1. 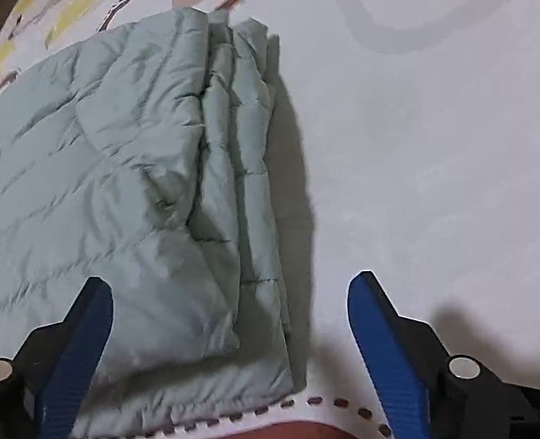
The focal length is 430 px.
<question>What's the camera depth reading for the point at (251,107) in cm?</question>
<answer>around 23.4cm</answer>
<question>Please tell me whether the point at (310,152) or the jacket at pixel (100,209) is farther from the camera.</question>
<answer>the point at (310,152)</answer>
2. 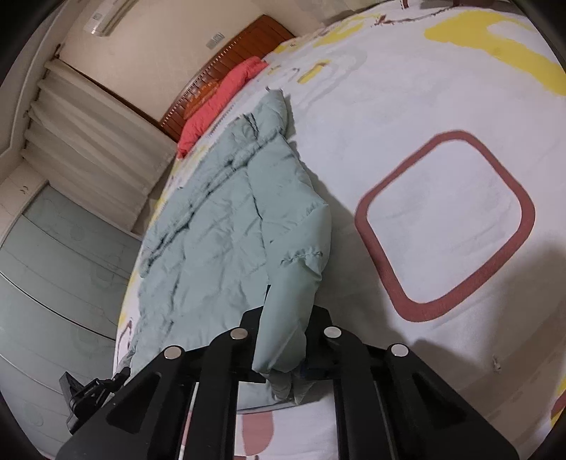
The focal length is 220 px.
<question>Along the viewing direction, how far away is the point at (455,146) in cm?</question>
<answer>around 9.9cm</answer>
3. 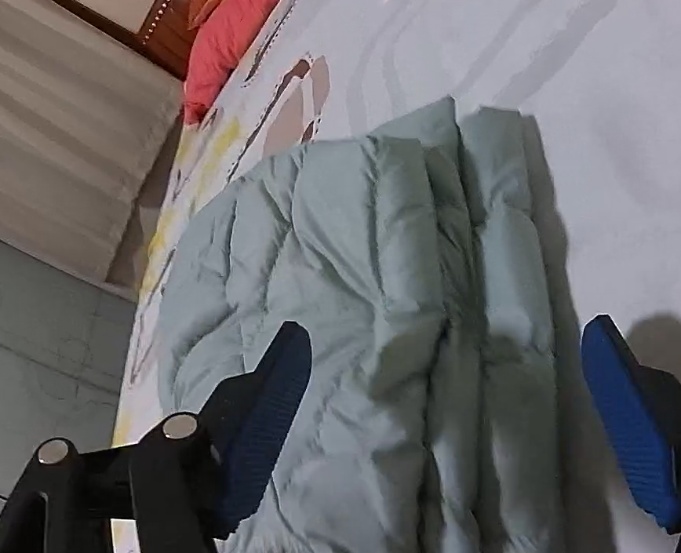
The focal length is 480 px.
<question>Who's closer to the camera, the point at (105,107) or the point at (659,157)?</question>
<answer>the point at (659,157)</answer>
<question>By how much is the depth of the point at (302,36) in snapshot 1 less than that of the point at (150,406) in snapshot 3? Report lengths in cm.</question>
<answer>33.8cm</answer>
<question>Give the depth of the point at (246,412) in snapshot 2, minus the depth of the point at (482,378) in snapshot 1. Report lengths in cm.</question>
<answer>2.9cm</answer>
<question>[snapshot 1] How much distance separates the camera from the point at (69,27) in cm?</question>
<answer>around 63.2cm</answer>
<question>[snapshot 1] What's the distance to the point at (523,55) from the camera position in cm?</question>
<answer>around 19.6cm</answer>
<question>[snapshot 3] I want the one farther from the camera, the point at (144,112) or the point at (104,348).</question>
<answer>the point at (104,348)</answer>
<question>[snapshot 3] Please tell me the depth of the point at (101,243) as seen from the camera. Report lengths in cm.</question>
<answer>around 240.4cm</answer>
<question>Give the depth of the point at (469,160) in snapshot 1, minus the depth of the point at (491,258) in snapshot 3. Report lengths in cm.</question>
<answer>2.9cm</answer>
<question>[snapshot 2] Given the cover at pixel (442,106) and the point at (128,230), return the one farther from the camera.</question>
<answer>the point at (128,230)</answer>
